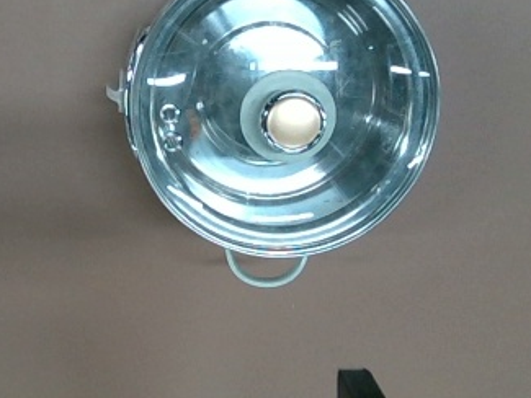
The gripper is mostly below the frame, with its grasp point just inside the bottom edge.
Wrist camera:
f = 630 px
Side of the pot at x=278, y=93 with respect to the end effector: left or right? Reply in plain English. With respect to the fingers, the pot is located on the right.
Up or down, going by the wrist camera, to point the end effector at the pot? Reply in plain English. In the camera picture, the jaws need to travel toward the pot by going up.
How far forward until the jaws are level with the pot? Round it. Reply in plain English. Moving straight along its axis, the tool tip reaches the level of the pot after 12 inches.
